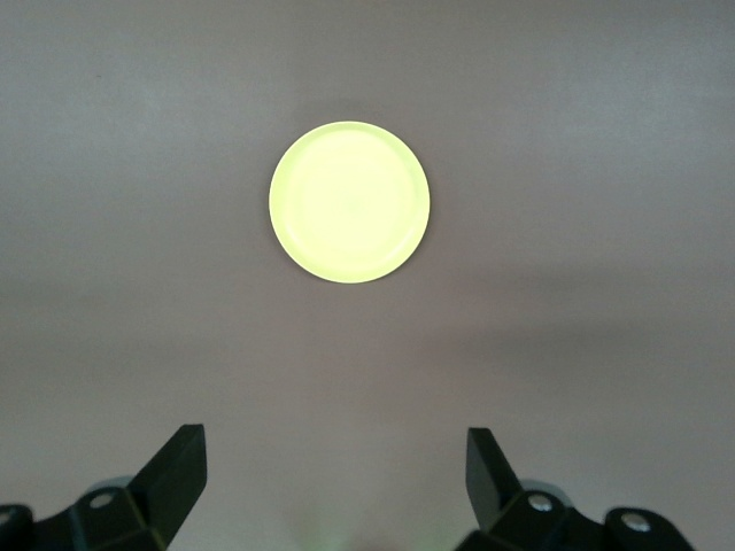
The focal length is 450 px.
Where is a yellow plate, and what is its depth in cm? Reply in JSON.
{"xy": [348, 201], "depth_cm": 52.6}
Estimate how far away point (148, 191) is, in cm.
52.8
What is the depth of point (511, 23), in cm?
49.2
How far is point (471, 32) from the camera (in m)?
0.494
